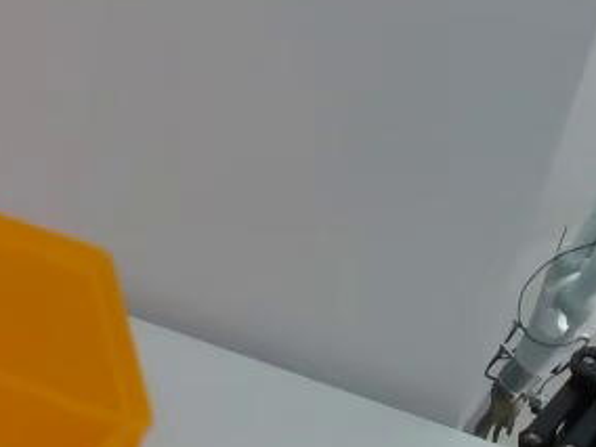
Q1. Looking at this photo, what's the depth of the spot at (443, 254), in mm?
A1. 811 millimetres

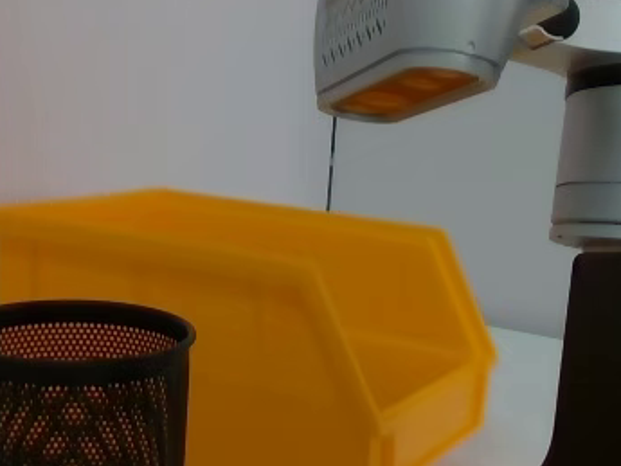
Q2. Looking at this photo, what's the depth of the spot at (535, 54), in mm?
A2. 300 millimetres

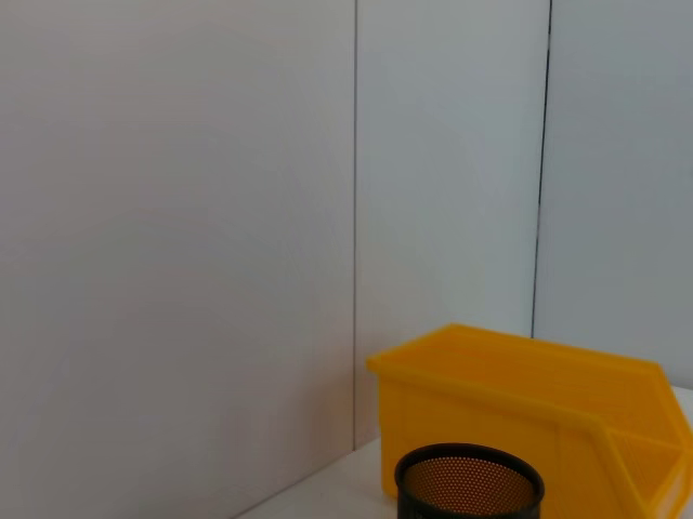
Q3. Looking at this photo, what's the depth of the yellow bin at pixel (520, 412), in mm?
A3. 447 millimetres

